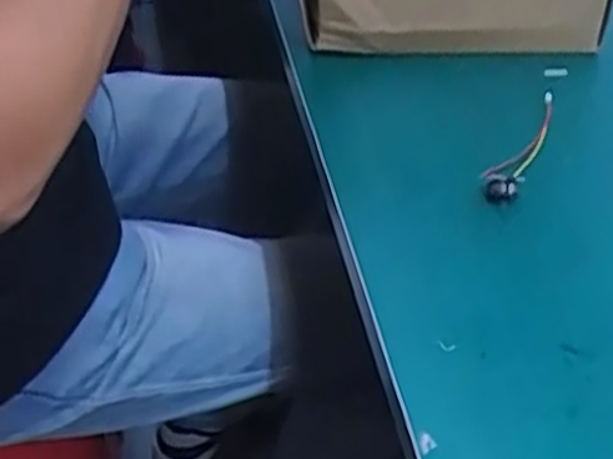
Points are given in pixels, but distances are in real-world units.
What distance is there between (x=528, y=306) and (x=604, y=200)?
0.086 metres

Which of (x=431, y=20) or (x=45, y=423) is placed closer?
(x=431, y=20)

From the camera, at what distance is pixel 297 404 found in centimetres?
96.8

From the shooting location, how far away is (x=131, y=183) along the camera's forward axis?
0.850m

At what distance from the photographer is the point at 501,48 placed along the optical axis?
527 millimetres

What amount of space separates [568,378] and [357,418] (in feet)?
1.963

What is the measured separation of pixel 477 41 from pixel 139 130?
0.376 m

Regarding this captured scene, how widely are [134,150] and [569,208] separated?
0.482 metres

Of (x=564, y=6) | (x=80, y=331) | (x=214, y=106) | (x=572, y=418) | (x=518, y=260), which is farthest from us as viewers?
(x=214, y=106)

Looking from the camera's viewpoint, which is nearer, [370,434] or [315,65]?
[315,65]

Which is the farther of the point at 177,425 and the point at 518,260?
the point at 177,425

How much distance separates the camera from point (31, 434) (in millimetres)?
639

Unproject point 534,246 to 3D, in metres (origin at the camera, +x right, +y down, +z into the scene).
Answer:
(0.114, 0.008, 0.428)

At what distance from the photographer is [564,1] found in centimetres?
50.6

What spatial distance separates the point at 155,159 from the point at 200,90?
87mm

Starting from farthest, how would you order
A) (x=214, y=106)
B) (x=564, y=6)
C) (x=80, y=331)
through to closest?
(x=214, y=106) → (x=80, y=331) → (x=564, y=6)

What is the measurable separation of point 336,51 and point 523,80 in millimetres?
115

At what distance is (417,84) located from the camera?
518 mm

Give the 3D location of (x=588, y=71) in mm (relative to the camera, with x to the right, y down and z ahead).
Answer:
(175, -98, 527)

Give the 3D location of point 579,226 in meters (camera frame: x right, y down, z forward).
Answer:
(0.138, -0.002, 0.434)

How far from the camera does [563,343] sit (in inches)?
14.93

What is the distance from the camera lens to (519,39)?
52.4cm

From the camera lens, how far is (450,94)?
0.510 meters
